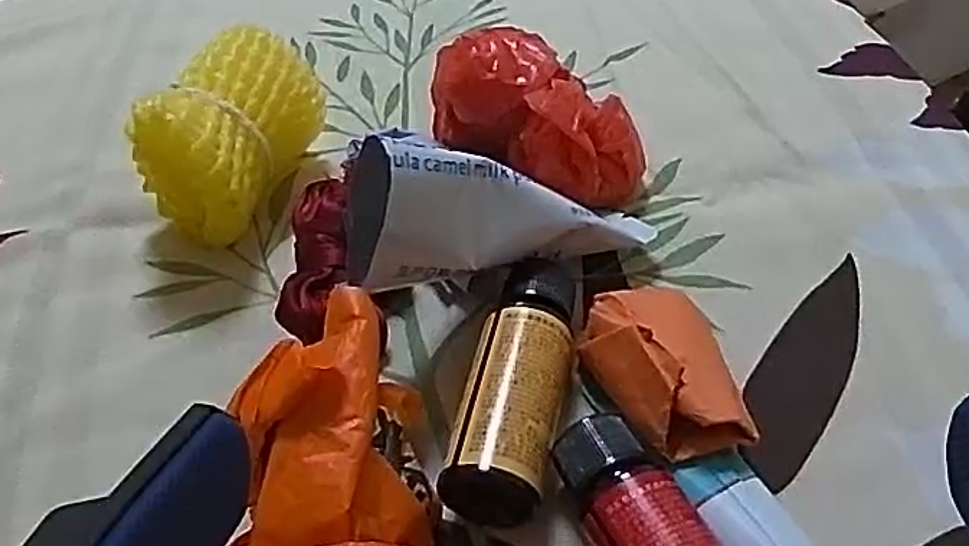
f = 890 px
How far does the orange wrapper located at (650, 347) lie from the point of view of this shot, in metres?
about 0.207 m

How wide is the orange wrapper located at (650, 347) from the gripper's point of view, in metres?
about 0.029 m

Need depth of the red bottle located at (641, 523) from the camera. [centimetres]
about 17.3 cm

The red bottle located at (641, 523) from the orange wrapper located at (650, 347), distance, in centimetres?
about 4.6 cm

